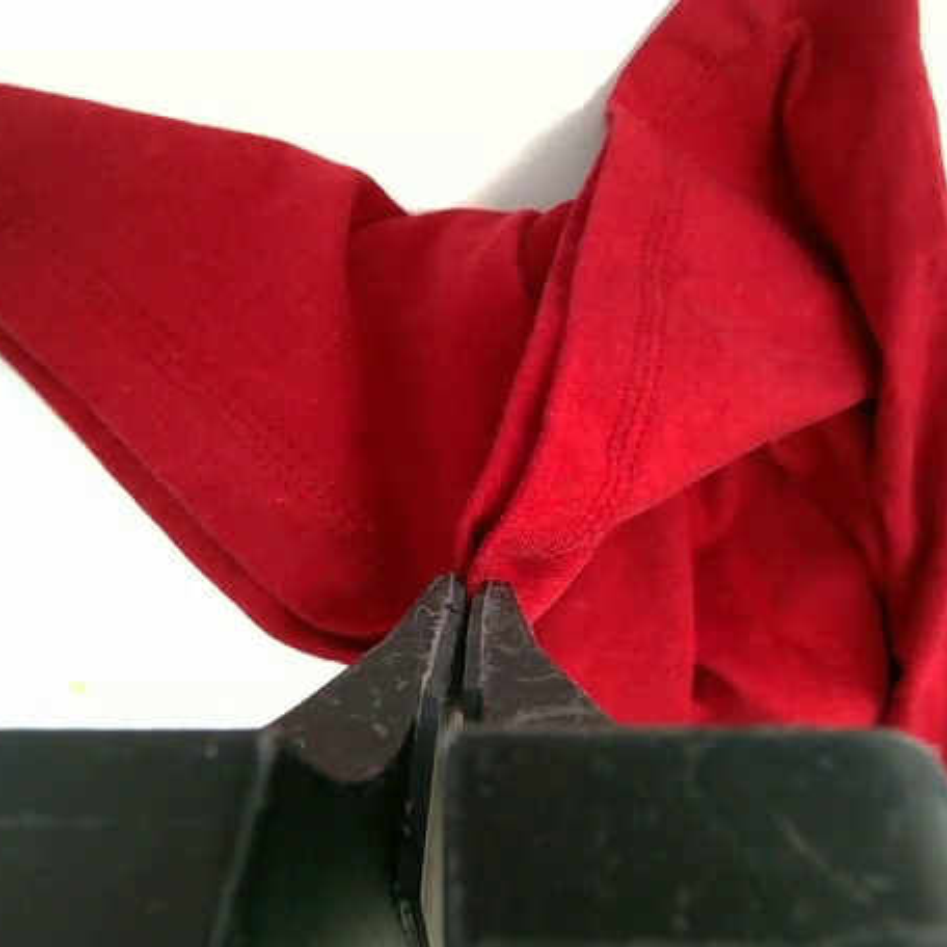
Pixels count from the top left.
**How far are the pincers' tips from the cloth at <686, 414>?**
3.0 in.

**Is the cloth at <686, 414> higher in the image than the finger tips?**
Yes.

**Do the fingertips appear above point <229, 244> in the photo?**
No.

